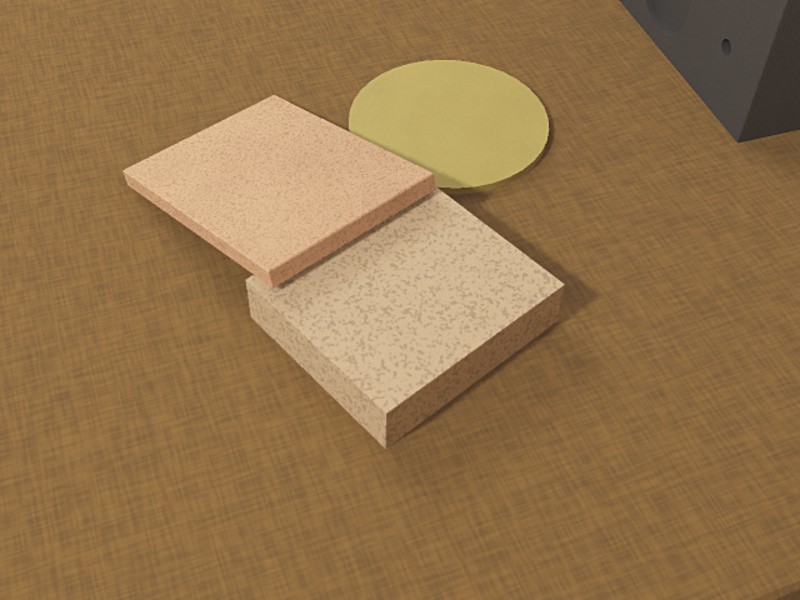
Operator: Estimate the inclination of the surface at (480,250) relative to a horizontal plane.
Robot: 0°
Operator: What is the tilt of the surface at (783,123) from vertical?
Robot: 0°
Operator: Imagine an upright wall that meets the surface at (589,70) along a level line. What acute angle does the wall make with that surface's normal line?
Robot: 0°
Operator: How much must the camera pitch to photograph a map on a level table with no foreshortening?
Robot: 41°
